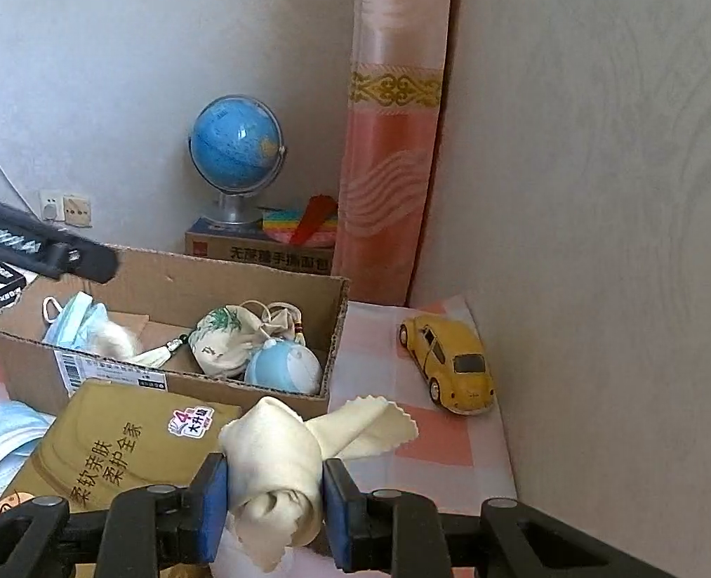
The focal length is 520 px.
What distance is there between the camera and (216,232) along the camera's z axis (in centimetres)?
108.8

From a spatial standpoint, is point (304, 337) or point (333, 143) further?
point (333, 143)

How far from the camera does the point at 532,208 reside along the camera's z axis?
1.279ft

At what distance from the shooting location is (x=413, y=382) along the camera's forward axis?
0.405 metres

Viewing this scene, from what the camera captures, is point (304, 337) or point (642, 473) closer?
point (642, 473)

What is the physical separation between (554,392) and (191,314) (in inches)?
10.99

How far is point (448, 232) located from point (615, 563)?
2.160ft

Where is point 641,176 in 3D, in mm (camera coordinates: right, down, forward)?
(144, -59, 230)

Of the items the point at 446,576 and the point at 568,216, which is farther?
the point at 568,216

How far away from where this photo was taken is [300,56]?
3.706ft

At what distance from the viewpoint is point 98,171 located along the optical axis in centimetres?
123.7

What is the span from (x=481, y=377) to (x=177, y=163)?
108.0 cm

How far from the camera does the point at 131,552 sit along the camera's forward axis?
0.065 meters

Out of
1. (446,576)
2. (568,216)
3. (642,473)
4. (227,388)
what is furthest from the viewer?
(568,216)

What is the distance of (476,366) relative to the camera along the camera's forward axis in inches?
14.99

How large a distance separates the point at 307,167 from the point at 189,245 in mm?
354

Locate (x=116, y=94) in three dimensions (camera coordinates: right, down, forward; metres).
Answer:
(-0.574, -0.504, 1.150)

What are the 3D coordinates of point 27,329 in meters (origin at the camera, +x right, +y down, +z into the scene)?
(-0.231, 0.024, 0.318)

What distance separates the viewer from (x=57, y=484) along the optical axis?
194 mm

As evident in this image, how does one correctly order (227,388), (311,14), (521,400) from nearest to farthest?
1. (227,388)
2. (521,400)
3. (311,14)

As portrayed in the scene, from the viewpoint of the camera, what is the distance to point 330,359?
1.001 feet

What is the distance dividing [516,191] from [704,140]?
253mm

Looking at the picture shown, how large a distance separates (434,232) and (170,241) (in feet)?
2.620
